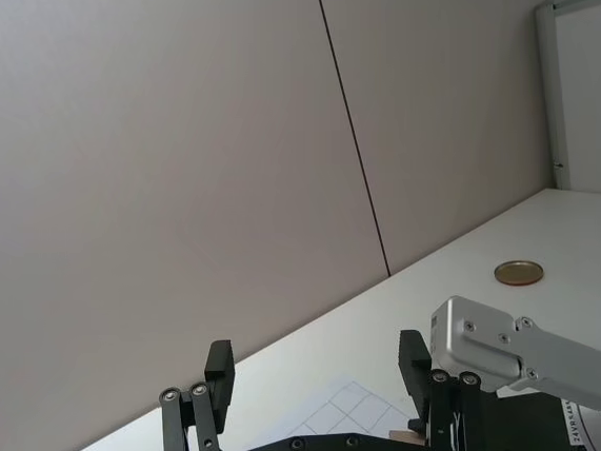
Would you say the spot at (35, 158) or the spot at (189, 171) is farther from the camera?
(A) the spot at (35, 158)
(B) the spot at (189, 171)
B
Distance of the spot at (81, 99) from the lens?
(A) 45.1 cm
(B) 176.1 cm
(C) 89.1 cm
A
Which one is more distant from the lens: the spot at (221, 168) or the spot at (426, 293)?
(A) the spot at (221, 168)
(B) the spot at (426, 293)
B
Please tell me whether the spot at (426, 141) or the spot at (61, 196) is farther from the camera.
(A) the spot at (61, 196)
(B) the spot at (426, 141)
B
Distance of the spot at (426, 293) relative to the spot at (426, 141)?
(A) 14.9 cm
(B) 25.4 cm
B
